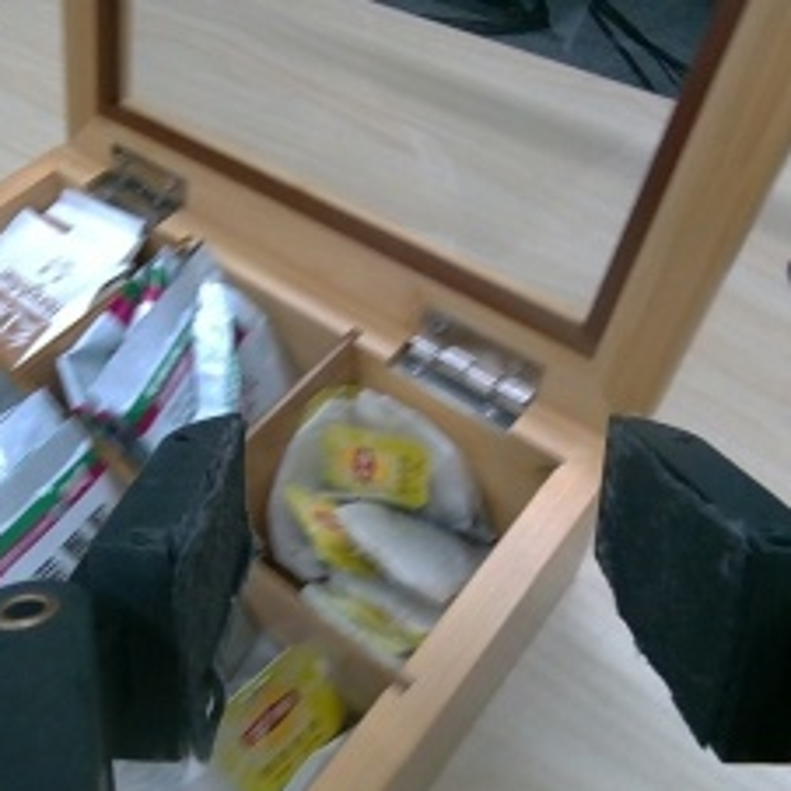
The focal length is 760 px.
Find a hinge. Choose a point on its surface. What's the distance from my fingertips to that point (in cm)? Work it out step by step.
Where the fingertips would meet: pixel (419, 463), depth: about 11.2 cm
Hinge: pixel (449, 358), depth: about 20.9 cm
Ahead = object depth - fingertip depth = 20.9 - 11.2 = 9.7 cm
Right of the fingertips: about 1.6 cm
Down from the fingertips: about -2.3 cm
Straight-line distance = sqrt(ahead^2 + right^2 + down^2) = sqrt(9.7^2 + 1.6^2 + (-2.3)^2) = 10.1 cm
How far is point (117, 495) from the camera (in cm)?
20.0
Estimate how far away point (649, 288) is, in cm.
17.1
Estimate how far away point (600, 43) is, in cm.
158.1
